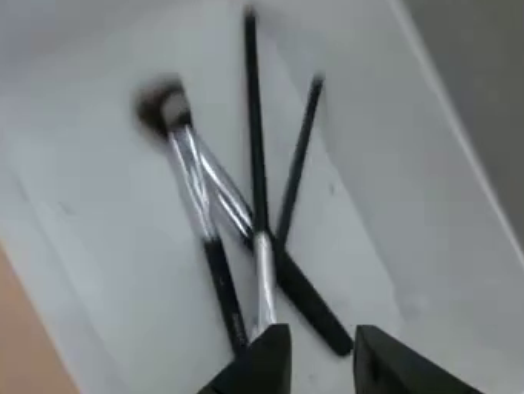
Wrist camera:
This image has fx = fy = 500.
Operator question: is the silver ferrule at [186, 151] to the gripper's left in this view?
[a] No
[b] Yes
b
Would the hand remain short of the silver ferrule at [186, 151] following a 0.2 m forward move along its axis?
[a] No
[b] Yes
a
how far do the fingers have to go forward to get to the dark-handled brush at [162, 102]
[a] 0.028 m
[b] 0.108 m
[c] 0.014 m
[d] 0.055 m
b
The silver ferrule at [186, 151]: how far above or below the gripper axis, as the wrist camera sees it?
[a] up by 0.026 m
[b] down by 0.026 m
a
Does the dark-handled brush at [162, 102] lie on the left-hand or right-hand side of the gripper?
[a] right
[b] left
b
